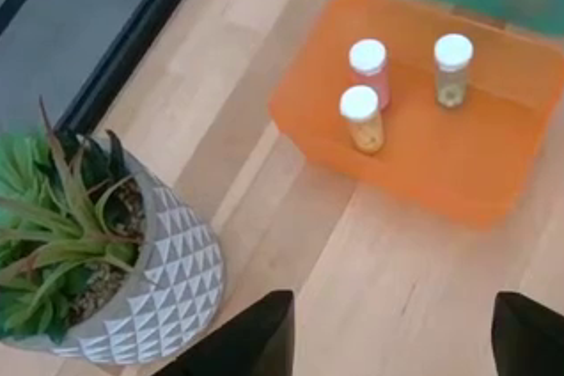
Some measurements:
[request] Give the true size of the orange bin at (x=451, y=165) along its longest axis. I need it in metres. Leave out the unit.
[reply] 0.194
